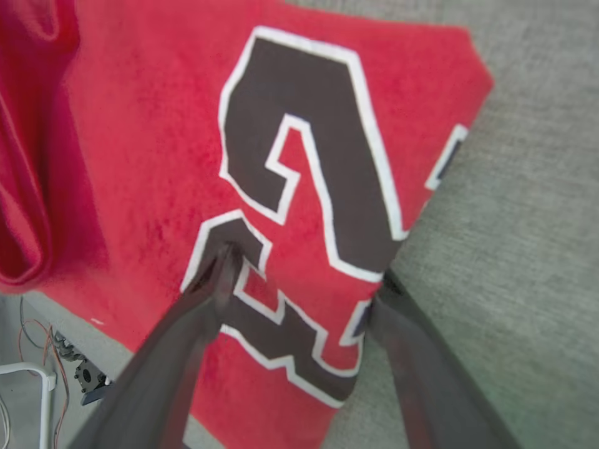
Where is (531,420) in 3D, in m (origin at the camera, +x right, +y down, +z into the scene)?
(0.060, 0.050, 0.079)

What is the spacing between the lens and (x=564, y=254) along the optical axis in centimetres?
7.0

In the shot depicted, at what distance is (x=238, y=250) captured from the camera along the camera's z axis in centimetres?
10.1

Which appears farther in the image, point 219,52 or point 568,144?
point 219,52

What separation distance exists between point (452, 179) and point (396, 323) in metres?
0.038

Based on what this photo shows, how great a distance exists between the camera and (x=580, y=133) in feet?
0.216

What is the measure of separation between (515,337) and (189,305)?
0.081 meters

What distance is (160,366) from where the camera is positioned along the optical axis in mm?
61

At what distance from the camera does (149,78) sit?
0.355 ft

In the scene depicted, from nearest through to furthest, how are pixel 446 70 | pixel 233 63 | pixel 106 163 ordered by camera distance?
pixel 446 70, pixel 233 63, pixel 106 163

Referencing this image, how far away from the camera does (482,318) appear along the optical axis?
80 millimetres

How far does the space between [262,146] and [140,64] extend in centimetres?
6.5

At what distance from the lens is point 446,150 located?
66 mm

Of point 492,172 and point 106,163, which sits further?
point 106,163

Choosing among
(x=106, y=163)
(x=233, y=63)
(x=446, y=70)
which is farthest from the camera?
(x=106, y=163)

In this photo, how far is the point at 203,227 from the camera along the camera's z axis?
0.108m

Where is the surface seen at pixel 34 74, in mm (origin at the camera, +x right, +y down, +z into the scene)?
(-121, -69, 129)

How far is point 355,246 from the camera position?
7.9cm

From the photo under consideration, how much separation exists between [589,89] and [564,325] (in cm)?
5.3

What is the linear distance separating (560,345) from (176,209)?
0.120 meters

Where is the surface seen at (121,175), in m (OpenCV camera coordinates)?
(-0.075, -0.021, 0.124)

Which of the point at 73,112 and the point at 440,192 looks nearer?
the point at 440,192

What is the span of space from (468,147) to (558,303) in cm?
4.2
